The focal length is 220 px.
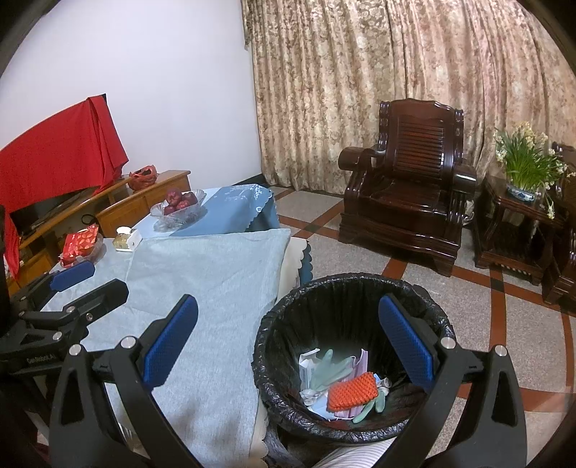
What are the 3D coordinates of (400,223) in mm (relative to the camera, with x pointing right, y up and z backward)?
(642, 69, -1149)

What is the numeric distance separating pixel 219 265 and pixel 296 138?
2.06 meters

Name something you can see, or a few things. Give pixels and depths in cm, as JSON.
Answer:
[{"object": "small carton", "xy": [309, 364], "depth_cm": 44.7}, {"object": "bin", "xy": [274, 317], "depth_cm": 37.5}, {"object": "black liner", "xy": [360, 284], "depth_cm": 43.3}]

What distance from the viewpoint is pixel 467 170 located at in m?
0.81

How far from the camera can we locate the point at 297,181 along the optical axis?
8.178 feet

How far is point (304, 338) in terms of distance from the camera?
1.482 ft

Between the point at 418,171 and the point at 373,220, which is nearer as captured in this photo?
the point at 373,220

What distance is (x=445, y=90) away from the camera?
1.11 meters

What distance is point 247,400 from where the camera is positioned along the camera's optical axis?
0.26 meters

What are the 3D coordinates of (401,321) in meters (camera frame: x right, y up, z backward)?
(0.052, -0.039, -0.087)

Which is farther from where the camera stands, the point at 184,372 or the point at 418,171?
the point at 418,171

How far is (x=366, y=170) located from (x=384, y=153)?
0.42 m

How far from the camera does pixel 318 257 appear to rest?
1381 mm

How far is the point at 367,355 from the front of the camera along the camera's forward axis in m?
0.46

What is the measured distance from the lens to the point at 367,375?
1.220 ft

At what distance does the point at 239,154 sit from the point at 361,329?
239.3cm

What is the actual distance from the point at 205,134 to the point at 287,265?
200.4 cm

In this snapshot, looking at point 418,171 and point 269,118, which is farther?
point 269,118
